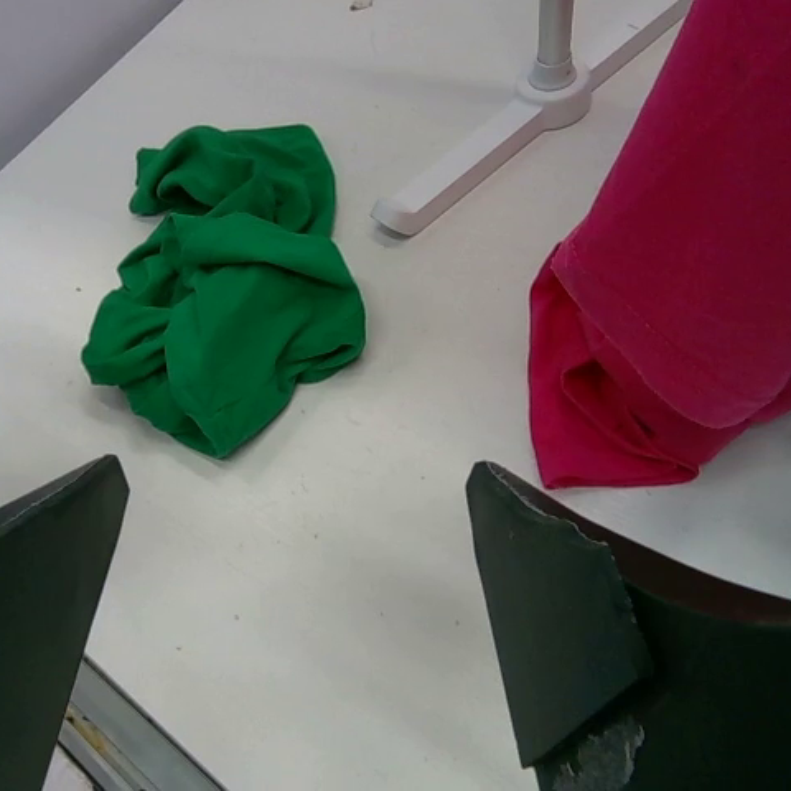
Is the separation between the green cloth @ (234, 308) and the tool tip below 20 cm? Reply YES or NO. NO
